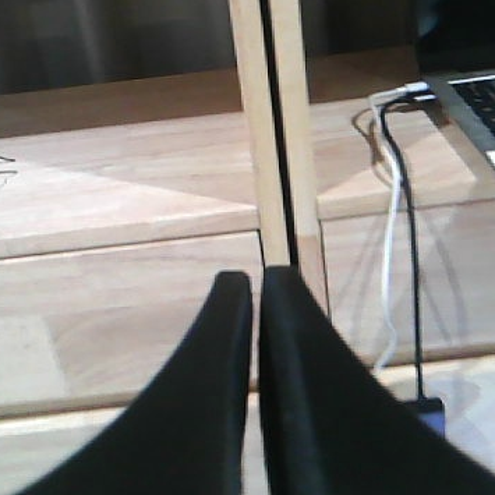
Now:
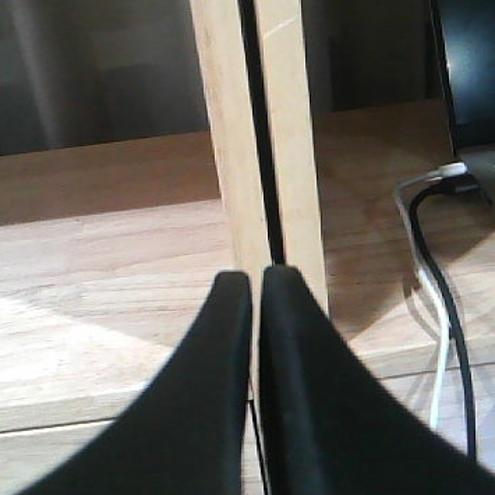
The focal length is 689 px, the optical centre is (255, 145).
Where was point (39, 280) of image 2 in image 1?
[101, 162]
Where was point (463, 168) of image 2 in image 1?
[424, 85]
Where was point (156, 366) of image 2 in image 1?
[192, 205]
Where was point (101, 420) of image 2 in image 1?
[155, 241]
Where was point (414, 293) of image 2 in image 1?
[378, 163]
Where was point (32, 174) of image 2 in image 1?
[86, 100]
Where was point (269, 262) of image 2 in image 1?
[272, 123]
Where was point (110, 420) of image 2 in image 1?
[159, 240]
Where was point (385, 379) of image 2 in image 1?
[354, 217]
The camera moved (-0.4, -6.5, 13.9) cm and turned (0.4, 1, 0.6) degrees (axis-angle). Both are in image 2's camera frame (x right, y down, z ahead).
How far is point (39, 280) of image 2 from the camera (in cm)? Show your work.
Match in image 1: (101, 162)
Lens distortion: small
Corrected for the turn = (101, 162) rotated by (-0.4, -1, -0.6) degrees = (89, 169)
Parallax in y = 169 - 280 = -111 px
Pixels from centre = 169 - 145 = 24 px
Depth = (focal length * move down - pixels from centre * move ahead) / parallax = (689 * (-6.5) - 24 * 13.9) / (-111) = (-4478.5 - 333.6) / (-111) = -4812.1 / (-111) = 43.4 cm
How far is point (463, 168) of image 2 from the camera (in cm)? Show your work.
Match in image 1: (424, 85)
Lens distortion: small
Corrected for the turn = (424, 85) rotated by (-0.4, -1, -0.6) degrees = (411, 88)
Parallax in y = 88 - 168 = -80 px
Pixels from centre = 88 - 145 = -57 px
Depth = (focal length * move down - pixels from centre * move ahead) / parallax = (689 * (-6.5) - (-57) * 13.9) / (-80) = (-4478.5 - (-792.3)) / (-80) = -3686.2 / (-80) = 46.1 cm
